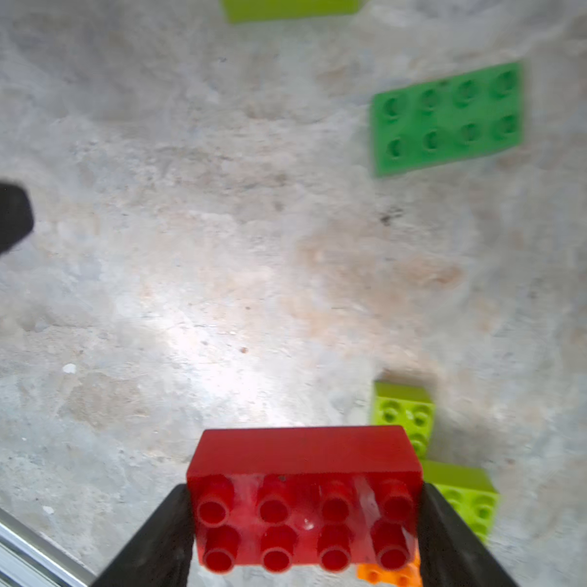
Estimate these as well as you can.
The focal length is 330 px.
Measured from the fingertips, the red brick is 0.015 m away.
